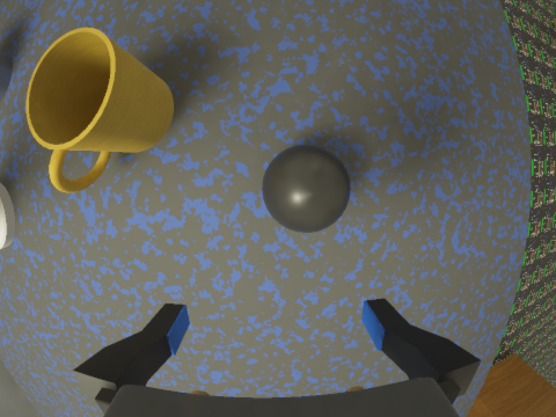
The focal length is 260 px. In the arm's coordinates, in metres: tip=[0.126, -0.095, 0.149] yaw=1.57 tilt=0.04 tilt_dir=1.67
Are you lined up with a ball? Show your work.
Ball: pixel (306, 188)
Going straight down, the gripper lands at: (267, 234)
Error right in the picture ≈ 0.024 m
Error up in the picture ≈ 0.048 m
Picture right, in the arm's axes = (cos(yaw), sin(yaw)) = (cos(1.57), sin(1.57)) = (0.001, 1.000)
Picture up, in the arm's axes = (-sin(yaw), cos(yaw)) = (-1.000, 0.001)
Move = error right · picture right + error up · picture up = 0.024 · (0.001, 1.000) + 0.048 · (-1.000, 0.001) = (-0.048, 0.024) m
New position = tip + move = (0.126, -0.095) + (-0.048, 0.024) = (0.078, -0.071) m
Length of the move = √((-0.048)² + 0.024²) = 0.054 m
Lined up (within 0.02 m)? 0.054 ≥ 0.02, so no
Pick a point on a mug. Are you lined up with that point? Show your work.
Mug: pixel (80, 95)
Going straight down, the gripper lands at: (267, 234)
Error right in the picture ≈ -0.153 m
Error up in the picture ≈ 0.130 m
Picture right, in the arm's axes = (cos(yaw), sin(yaw)) = (cos(1.57), sin(1.57)) = (0.001, 1.000)
Picture up, in the arm's axes = (-sin(yaw), cos(yaw)) = (-1.000, 0.001)
Move = error right · picture right + error up · picture up = -0.153 · (0.001, 1.000) + 0.130 · (-1.000, 0.001) = (-0.130, -0.153) m
New position = tip + move = (0.126, -0.095) + (-0.130, -0.153) = (-0.004, -0.248) m
Length of the move = √((-0.130)² + (-0.153)²) = 0.201 m
Lined up (within 0.02 m)? 0.201 ≥ 0.02, so no
